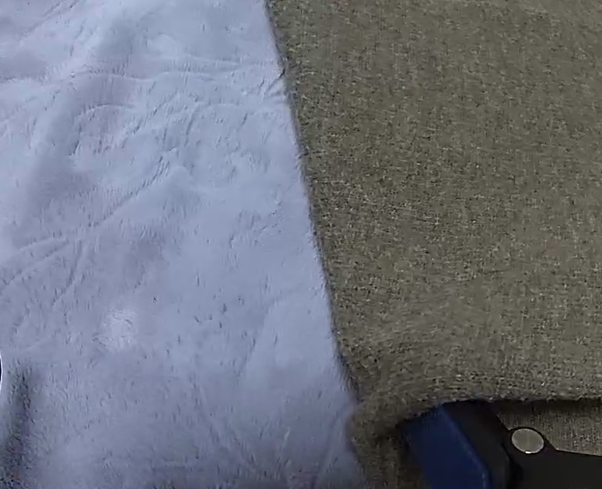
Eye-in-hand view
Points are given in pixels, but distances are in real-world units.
(1) How far from the point at 139,406 is the point at 429,373?
Solution: 7.2 centimeters
(2) whats closer to the camera the point at 240,96 or the point at 139,406
Solution: the point at 139,406
(3) Quick one: depth of the point at 429,373?
Solution: 10.2 centimeters
